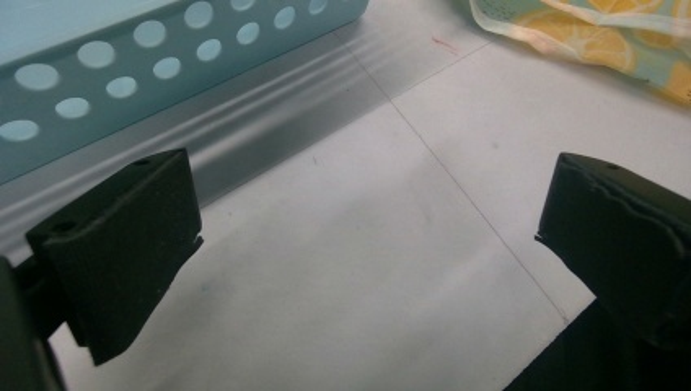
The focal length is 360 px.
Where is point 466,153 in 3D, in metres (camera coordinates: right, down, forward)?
(0.050, -0.017, 0.146)

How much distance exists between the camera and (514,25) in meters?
0.17

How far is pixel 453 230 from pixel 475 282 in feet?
0.07

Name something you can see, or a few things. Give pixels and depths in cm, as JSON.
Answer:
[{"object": "cloth", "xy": [587, 38], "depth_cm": 16.6}]

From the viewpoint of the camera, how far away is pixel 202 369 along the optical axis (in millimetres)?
108

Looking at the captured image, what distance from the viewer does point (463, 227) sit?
135 millimetres

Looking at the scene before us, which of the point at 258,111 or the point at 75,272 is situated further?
the point at 258,111

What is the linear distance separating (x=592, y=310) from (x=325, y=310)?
0.10 metres

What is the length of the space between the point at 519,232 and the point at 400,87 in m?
0.08

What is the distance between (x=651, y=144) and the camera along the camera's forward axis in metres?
0.16

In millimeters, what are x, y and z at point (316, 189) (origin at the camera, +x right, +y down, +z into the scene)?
(-11, -2, 132)

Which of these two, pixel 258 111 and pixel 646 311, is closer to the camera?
pixel 646 311

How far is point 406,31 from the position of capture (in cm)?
16.3

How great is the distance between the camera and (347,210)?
0.430 ft

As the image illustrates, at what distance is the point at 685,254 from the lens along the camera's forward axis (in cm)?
5.4

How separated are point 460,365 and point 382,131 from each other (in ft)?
0.30

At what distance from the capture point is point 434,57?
160mm

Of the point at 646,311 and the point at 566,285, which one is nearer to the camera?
the point at 646,311
